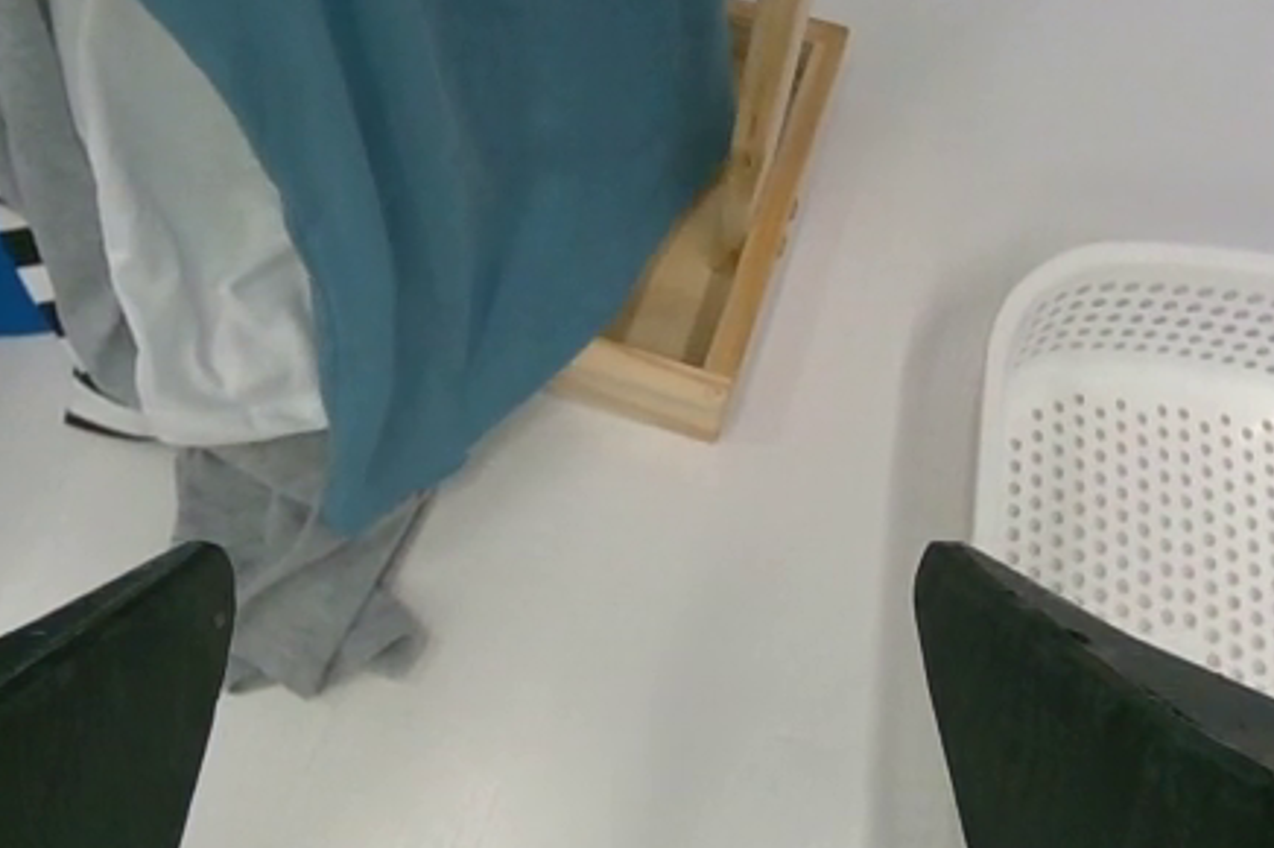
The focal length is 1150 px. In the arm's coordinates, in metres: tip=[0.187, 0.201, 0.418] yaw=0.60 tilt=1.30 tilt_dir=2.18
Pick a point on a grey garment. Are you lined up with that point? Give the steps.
Grey garment: at (317, 612)
Spot straight below the gripper: (600, 825)
Offset right in the picture ≈ -0.133 m
Offset up in the picture ≈ 0.092 m
Picture right, in the arm's axes = (cos(yaw), sin(yaw)) = (cos(0.60), sin(0.60)) = (0.825, 0.565)
Picture up, in the arm's axes = (-sin(yaw), cos(yaw)) = (-0.565, 0.825)
Move = offset right × picture right + offset up × picture up = -0.133 × (0.825, 0.565) + 0.092 × (-0.565, 0.825) = (-0.162, 0.001) m
Goal = tip + move = (0.187, 0.201) + (-0.162, 0.001) = (0.025, 0.202) m
Length of the move = √((-0.162)² + 0.001²) = 0.162 m
Lined up (within 0.02 m)? 0.162 ≥ 0.02, so no
